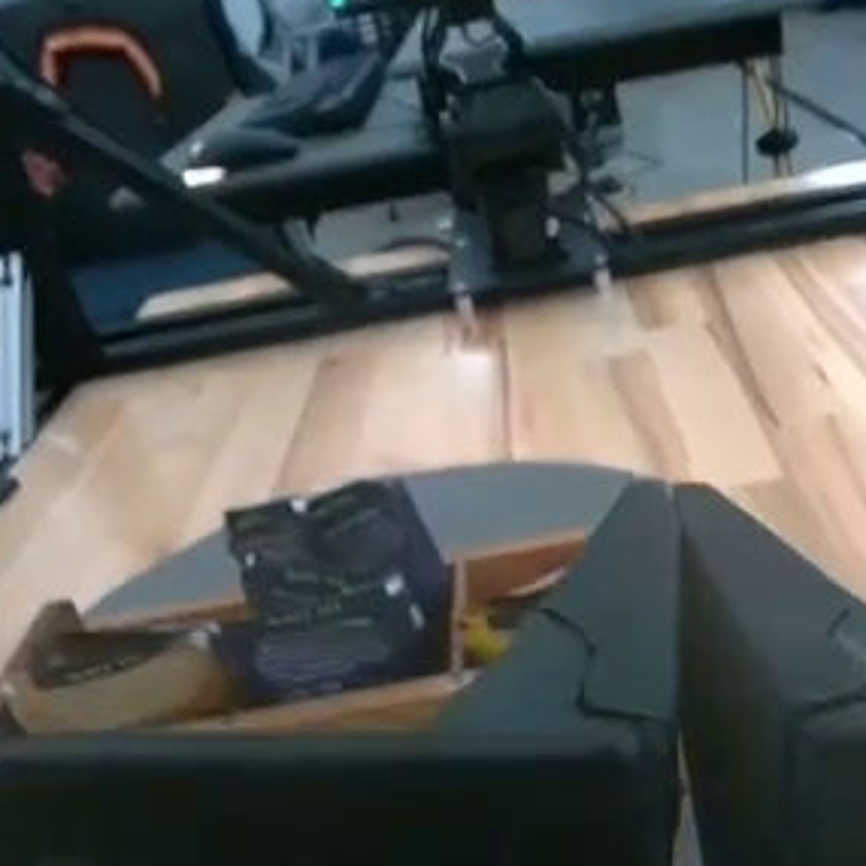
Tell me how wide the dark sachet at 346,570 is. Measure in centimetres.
7.3 cm.

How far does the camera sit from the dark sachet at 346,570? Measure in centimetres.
33.8 cm.

